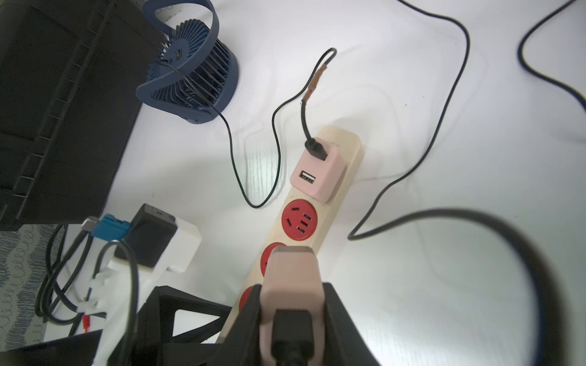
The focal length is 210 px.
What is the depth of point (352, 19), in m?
0.273
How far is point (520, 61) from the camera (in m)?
0.186
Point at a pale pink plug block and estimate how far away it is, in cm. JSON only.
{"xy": [316, 176], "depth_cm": 16.3}
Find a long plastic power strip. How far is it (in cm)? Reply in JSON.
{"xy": [351, 151], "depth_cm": 21.0}
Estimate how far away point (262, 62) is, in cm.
32.3
